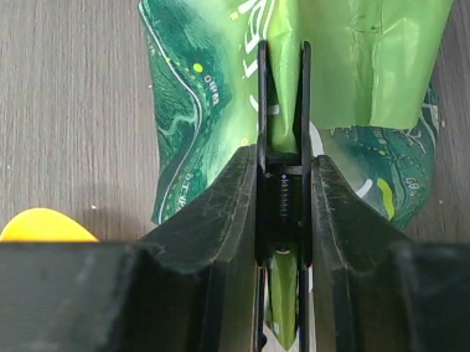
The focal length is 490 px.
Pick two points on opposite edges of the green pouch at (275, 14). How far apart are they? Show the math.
Real span: about 13.2 cm
Endpoints: (140, 12), (446, 17)
Span in the image = sqrt((446 - 140)^2 + (17 - 12)^2) = 306 px
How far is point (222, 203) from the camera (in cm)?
10.2
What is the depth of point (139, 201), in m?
0.34
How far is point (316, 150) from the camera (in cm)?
17.5
